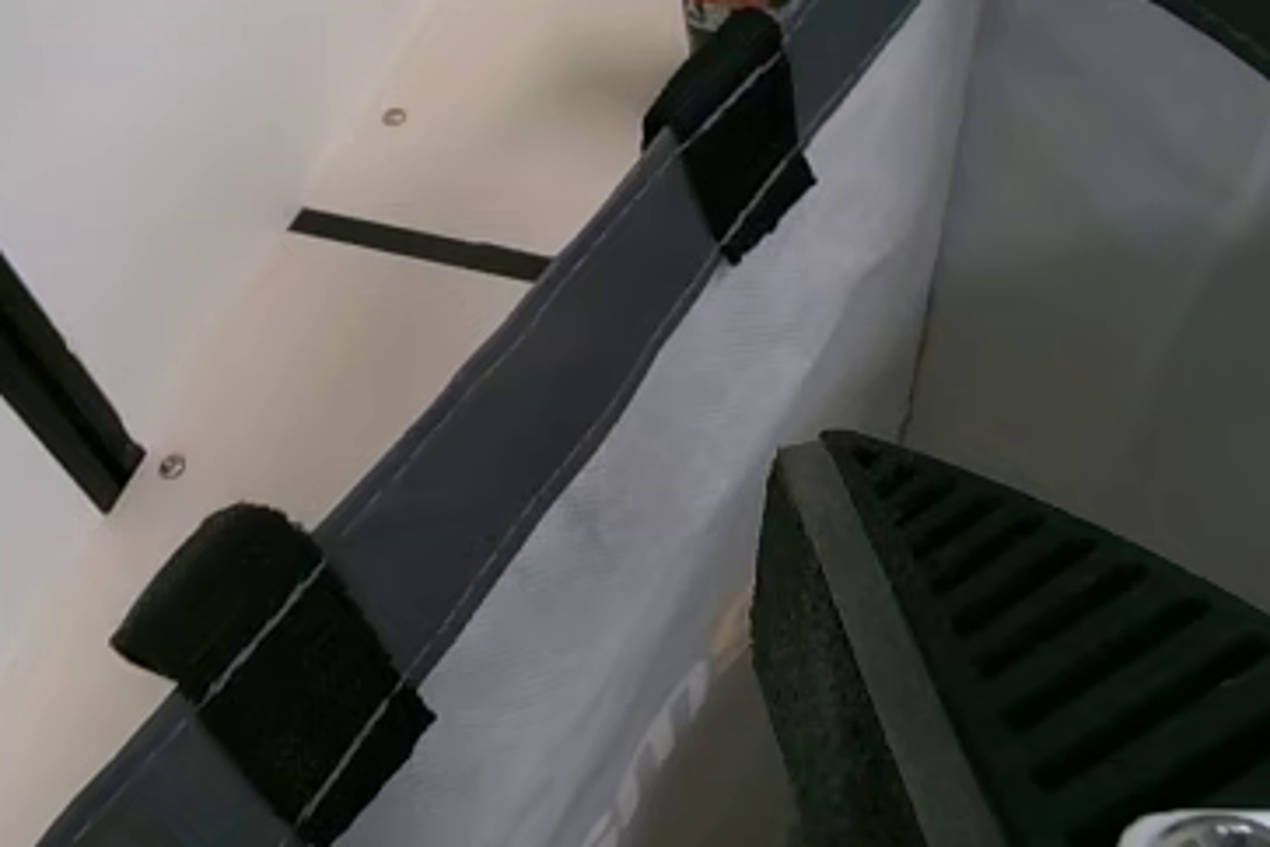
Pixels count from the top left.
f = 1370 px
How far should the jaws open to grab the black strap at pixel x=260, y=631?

Measured across, the black strap at pixel x=260, y=631 comes to 2.5 cm.

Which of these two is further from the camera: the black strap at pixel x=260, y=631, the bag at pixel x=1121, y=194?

Comparing the bag at pixel x=1121, y=194 and the black strap at pixel x=260, y=631, the more distant object is the bag.

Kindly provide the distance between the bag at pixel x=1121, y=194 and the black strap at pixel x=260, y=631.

Going straight from the bag at pixel x=1121, y=194 to the black strap at pixel x=260, y=631 covers 21.4 cm.

